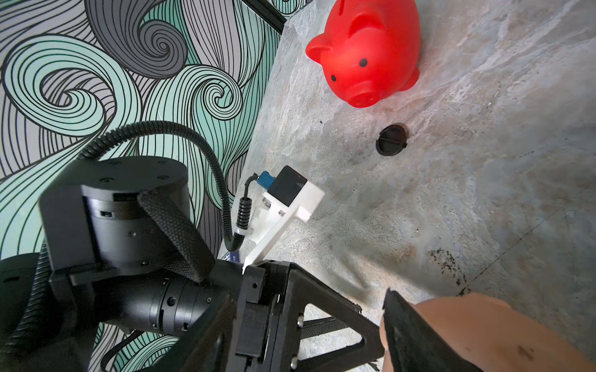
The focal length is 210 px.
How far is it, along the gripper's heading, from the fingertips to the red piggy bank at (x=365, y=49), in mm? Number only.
167

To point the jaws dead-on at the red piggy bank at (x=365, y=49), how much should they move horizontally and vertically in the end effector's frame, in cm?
right 5.6 / up 10.5

